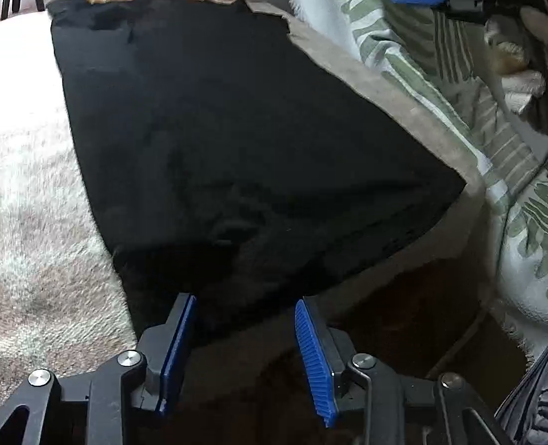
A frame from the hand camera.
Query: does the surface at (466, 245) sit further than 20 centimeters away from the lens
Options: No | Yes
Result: Yes
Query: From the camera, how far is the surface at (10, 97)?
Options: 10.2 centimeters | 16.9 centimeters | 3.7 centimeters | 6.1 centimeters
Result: 16.9 centimeters
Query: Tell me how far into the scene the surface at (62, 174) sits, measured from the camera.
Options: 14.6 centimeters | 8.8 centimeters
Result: 14.6 centimeters
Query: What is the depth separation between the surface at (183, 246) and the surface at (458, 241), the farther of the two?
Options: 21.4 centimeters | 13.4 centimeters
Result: 21.4 centimeters
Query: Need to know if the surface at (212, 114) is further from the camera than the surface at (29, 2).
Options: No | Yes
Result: No
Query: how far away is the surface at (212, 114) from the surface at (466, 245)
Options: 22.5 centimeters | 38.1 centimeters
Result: 38.1 centimeters
